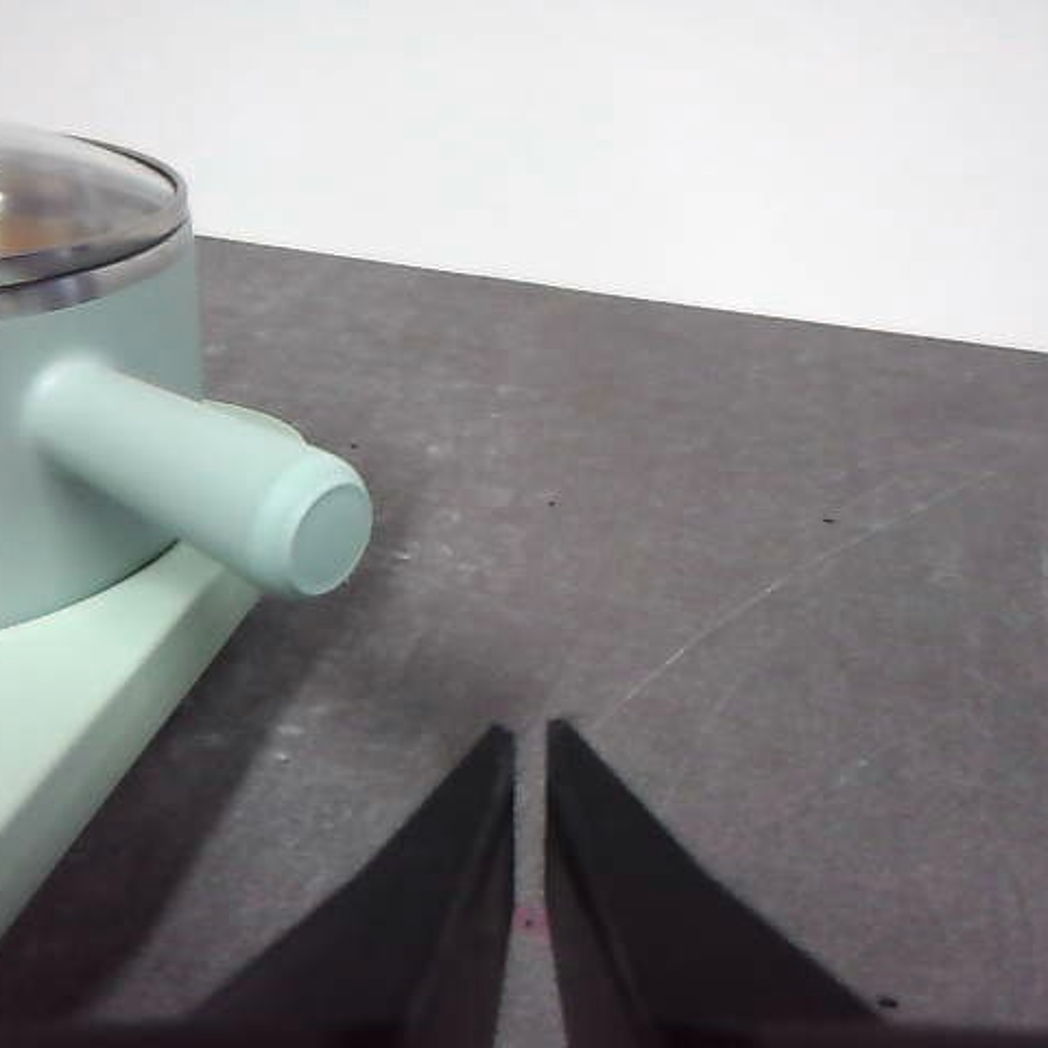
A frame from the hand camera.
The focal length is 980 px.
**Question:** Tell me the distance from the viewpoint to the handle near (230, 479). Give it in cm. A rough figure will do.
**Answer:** 20cm

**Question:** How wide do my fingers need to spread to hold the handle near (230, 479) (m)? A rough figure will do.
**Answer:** 0.03m

